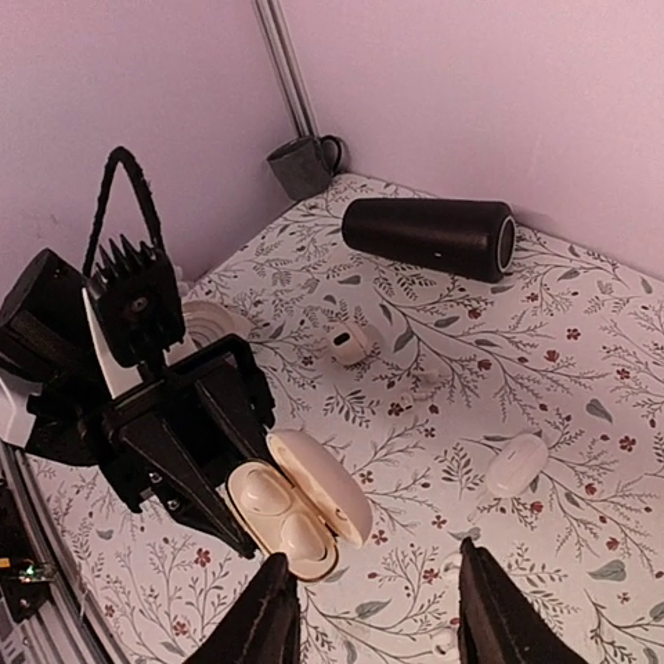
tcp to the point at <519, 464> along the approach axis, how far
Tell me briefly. 9.4 in from the fingertips.
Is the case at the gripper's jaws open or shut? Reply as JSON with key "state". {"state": "open"}
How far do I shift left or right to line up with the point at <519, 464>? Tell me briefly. 5.1 in right, more or less.
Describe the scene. A black robot gripper is at a small white case with a hinged lid, above a white surface patterned with leaves and red flowers. A black cylinder, a dark mug and a few small pale objects are also on the surface. Plain pinkish walls stand behind it.
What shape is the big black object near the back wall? It is roughly cylindrical.
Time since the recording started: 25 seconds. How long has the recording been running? The recording has been running for 25 seconds.
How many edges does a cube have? A cube has 12 edges.
